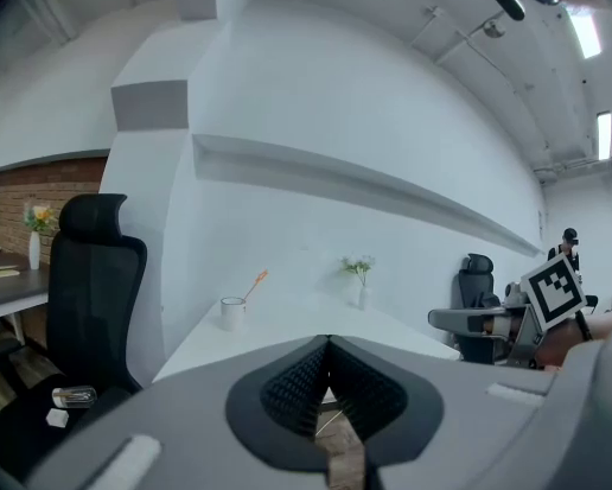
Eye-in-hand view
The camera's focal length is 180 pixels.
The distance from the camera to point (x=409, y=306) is 102 cm.
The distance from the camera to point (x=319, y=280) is 91 cm.
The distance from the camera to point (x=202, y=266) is 79 cm.
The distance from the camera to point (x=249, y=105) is 69 cm.
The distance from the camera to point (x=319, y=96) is 76 cm.
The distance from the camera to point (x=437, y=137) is 95 cm.
